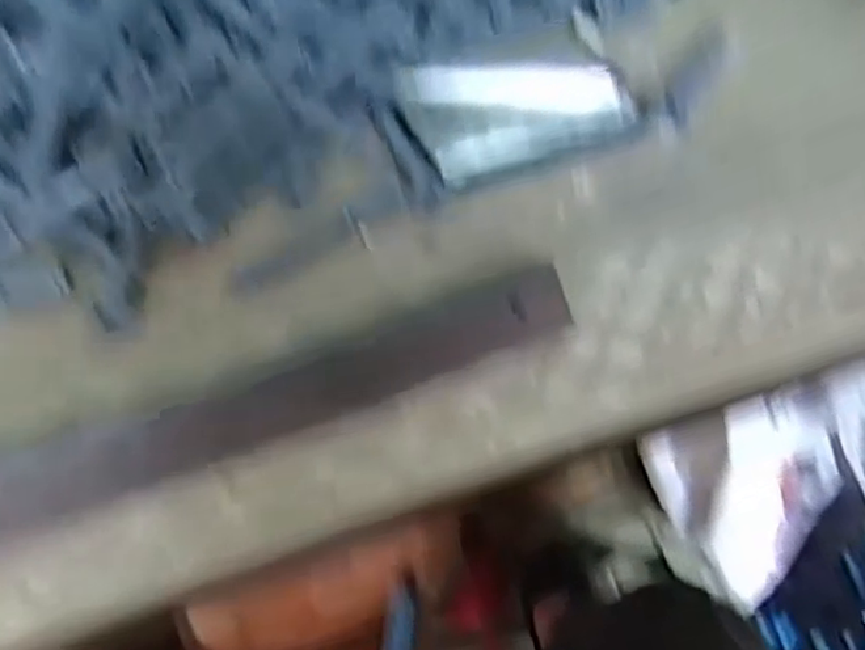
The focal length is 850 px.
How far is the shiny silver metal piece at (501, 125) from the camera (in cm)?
46.5
